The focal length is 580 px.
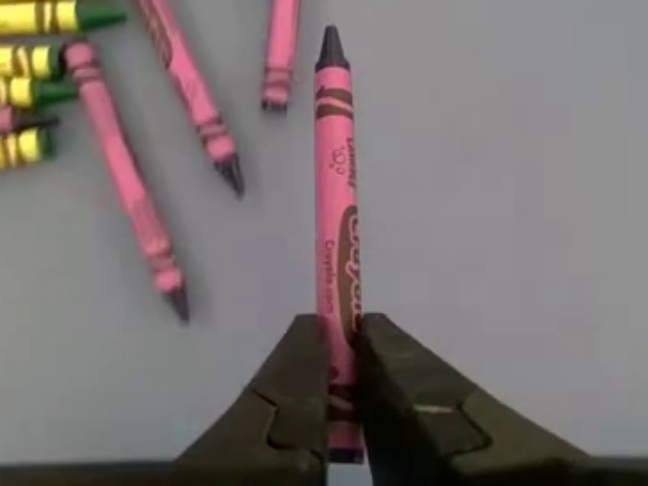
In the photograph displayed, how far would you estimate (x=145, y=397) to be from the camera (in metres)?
0.184

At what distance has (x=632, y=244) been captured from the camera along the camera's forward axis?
0.647 ft

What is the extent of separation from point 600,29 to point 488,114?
0.044 metres

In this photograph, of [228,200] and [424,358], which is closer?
[424,358]

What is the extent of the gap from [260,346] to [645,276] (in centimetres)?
12.9

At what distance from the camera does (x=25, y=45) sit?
17.3 cm

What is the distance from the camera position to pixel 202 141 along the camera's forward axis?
17.9 cm

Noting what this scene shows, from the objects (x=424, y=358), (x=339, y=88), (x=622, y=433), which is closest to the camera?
(x=424, y=358)

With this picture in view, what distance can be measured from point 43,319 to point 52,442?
4.1 centimetres

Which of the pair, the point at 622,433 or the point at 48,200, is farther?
the point at 622,433

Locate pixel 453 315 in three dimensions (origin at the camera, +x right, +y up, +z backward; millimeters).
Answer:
(42, -24, -193)

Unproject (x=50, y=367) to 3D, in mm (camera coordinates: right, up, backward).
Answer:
(-88, -40, -181)

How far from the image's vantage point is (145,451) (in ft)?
0.609

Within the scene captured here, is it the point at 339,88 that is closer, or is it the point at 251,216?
the point at 339,88

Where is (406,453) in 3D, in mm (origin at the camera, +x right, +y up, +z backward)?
(10, -26, -73)

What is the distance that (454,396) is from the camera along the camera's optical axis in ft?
0.242

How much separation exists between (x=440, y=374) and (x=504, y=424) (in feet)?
0.047

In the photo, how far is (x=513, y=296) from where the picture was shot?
0.194 metres

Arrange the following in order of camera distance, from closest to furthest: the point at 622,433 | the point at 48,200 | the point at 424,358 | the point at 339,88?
1. the point at 424,358
2. the point at 339,88
3. the point at 48,200
4. the point at 622,433

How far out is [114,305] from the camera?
0.181 metres

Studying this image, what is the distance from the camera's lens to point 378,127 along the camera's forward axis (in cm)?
18.6

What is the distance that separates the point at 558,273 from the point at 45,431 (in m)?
0.175

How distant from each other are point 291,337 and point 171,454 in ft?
0.381
